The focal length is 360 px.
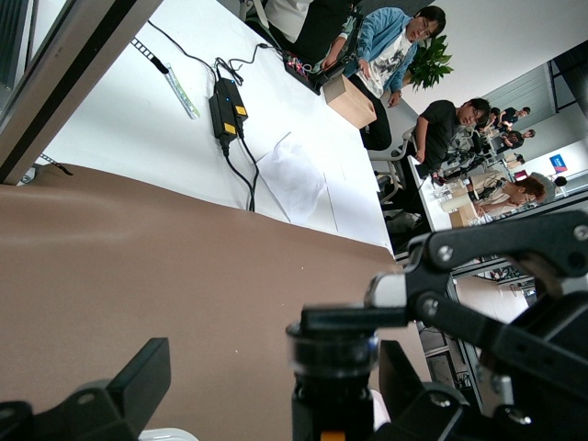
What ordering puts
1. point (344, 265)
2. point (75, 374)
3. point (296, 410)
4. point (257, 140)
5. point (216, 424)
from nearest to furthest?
point (296, 410) → point (75, 374) → point (216, 424) → point (257, 140) → point (344, 265)

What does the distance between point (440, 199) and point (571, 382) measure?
2.18 m

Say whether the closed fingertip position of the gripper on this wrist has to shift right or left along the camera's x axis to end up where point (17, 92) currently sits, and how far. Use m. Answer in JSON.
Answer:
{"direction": "left", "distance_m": 0.250}

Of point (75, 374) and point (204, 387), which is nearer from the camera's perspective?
point (75, 374)

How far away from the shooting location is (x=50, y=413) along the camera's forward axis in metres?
0.10

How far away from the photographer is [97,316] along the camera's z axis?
0.47m

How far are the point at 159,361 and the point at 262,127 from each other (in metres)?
0.87

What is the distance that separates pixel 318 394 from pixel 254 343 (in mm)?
529

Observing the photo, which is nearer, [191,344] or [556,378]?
[556,378]

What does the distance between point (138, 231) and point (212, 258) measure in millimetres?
145

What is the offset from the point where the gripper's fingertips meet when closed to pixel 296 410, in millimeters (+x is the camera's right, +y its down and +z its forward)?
(10, 28, 7)

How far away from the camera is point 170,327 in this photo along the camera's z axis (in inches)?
21.34

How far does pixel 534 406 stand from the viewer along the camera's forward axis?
0.424 feet

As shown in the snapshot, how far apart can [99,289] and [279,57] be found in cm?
98.8

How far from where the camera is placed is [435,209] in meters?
2.08

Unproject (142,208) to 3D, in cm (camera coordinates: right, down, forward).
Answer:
(-25.1, -2.7, 57.9)

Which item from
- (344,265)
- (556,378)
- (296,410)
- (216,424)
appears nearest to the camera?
(556,378)

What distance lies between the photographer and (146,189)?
59.5 centimetres

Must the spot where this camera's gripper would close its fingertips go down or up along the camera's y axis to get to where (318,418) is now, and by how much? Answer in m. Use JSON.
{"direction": "down", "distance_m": 0.021}

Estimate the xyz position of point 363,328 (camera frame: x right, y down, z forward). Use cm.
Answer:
(3.0, 4.6, 15.9)

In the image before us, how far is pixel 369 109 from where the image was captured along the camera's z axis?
1.45 m

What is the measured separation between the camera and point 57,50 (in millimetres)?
279

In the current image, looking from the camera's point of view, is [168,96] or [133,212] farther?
[168,96]

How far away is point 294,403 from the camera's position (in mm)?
173

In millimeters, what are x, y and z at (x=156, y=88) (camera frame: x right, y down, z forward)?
(-281, -272, 709)

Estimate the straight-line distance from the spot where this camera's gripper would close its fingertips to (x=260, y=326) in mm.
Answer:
538

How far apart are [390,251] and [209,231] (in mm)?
804
